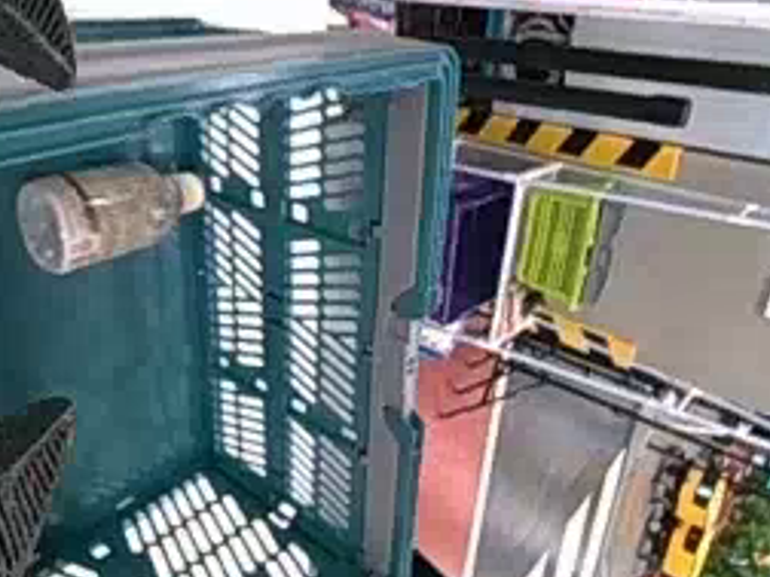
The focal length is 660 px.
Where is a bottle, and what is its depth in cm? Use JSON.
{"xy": [105, 212], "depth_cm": 44.5}
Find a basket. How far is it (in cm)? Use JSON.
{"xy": [420, 199], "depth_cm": 41.1}
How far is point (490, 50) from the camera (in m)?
1.414
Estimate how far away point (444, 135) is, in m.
0.391
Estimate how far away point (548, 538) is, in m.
5.336
